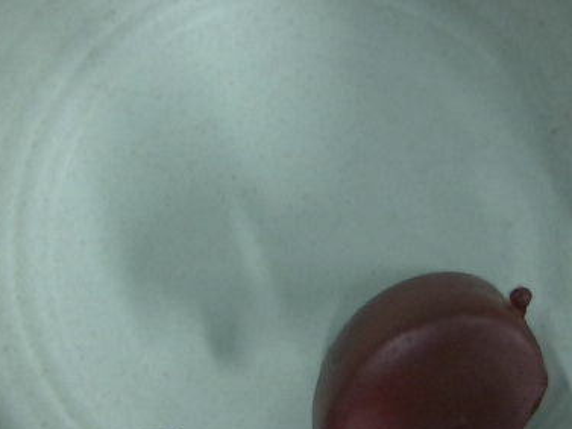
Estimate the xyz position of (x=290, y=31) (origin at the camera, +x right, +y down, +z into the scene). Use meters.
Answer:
(0.001, -0.046, 0.175)

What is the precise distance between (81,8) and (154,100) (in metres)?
0.027

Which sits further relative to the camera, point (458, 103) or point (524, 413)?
point (458, 103)

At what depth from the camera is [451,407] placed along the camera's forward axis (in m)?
0.152

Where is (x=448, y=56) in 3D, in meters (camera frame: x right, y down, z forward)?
(0.041, -0.040, 0.173)

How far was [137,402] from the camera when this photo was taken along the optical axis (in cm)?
19.4

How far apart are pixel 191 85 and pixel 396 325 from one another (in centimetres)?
7.8

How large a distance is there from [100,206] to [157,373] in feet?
0.155

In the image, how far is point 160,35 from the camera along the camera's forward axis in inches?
6.91

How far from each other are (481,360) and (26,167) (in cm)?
12.0

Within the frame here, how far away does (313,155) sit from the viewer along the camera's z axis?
18.0 centimetres

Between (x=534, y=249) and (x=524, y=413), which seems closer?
(x=524, y=413)

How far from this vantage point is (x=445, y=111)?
17.6cm

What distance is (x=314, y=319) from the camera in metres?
0.189

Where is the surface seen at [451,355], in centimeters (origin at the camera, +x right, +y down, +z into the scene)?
(3.6, 3.1, 15.2)

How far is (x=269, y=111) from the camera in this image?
179 millimetres

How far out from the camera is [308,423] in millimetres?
194

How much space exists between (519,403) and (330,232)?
0.063 meters

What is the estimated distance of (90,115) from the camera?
180 millimetres

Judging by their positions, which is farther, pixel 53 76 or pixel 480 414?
pixel 53 76

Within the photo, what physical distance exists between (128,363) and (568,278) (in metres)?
0.119
